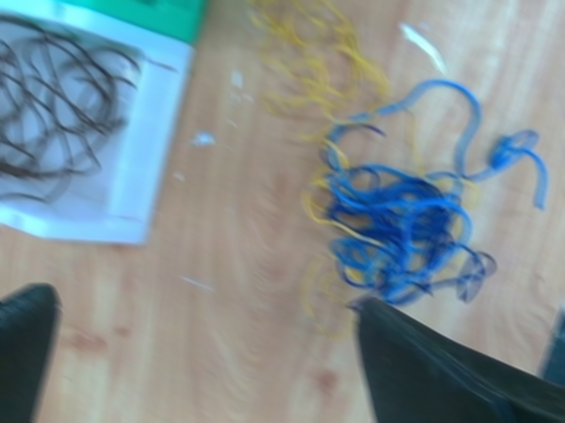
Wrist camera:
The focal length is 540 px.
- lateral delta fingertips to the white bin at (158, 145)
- left 3.0 centimetres
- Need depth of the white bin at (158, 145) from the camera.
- 31.0 centimetres
